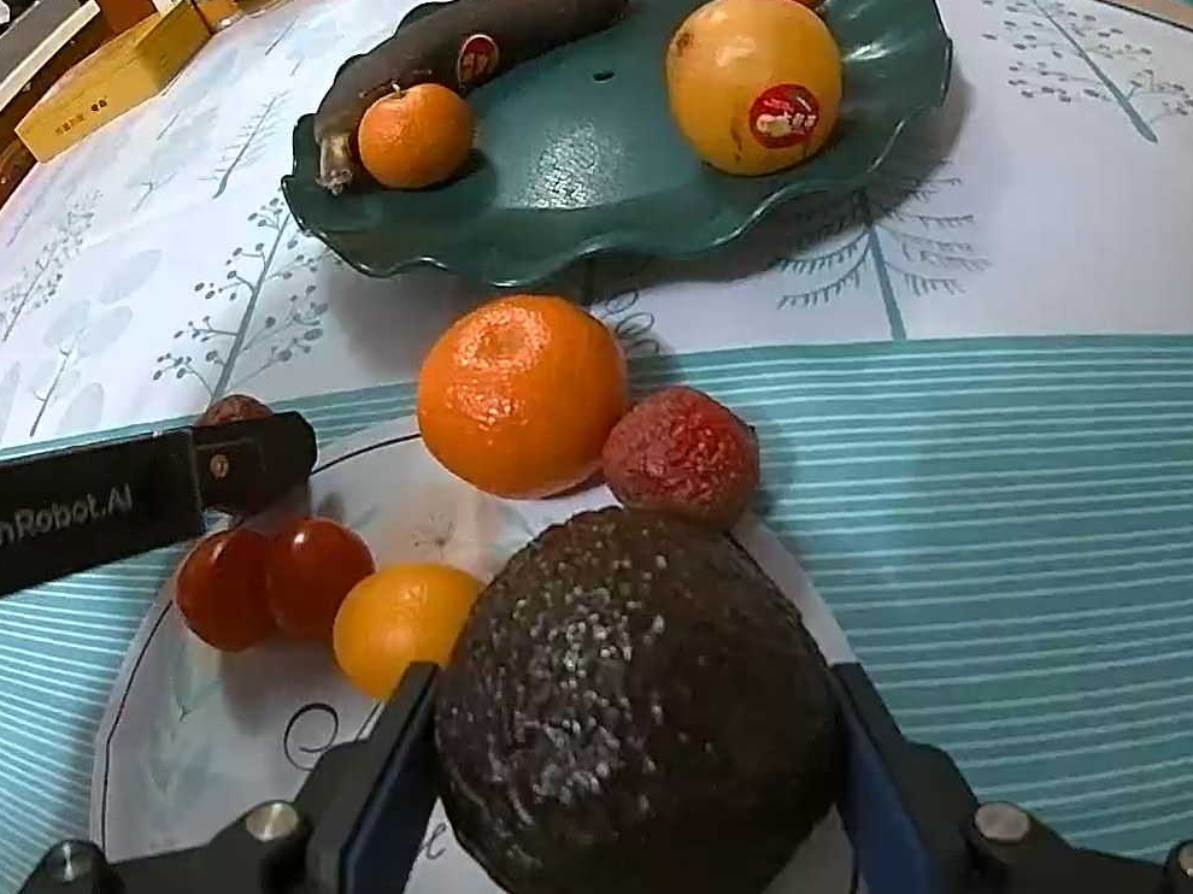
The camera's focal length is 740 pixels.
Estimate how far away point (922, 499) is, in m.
0.15
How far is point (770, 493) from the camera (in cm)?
15.6
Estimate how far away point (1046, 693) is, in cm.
12.2
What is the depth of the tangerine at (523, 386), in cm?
15.4
